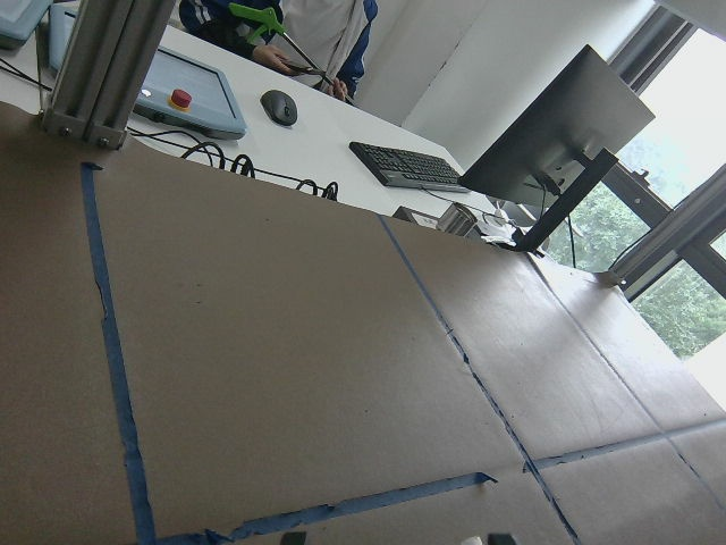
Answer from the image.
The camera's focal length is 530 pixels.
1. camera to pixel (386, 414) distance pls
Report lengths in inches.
18.5 in
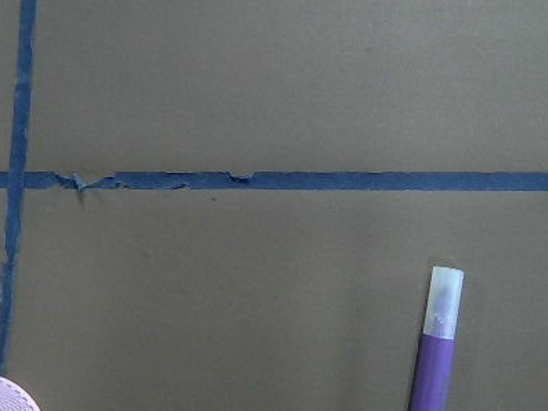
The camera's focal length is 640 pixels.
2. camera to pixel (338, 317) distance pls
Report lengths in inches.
13.5 in
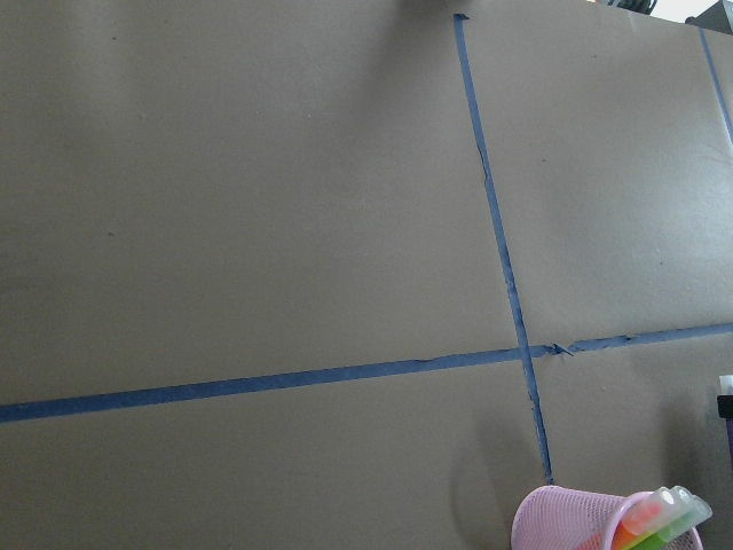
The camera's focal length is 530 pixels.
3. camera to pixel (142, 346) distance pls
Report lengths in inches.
13.7 in
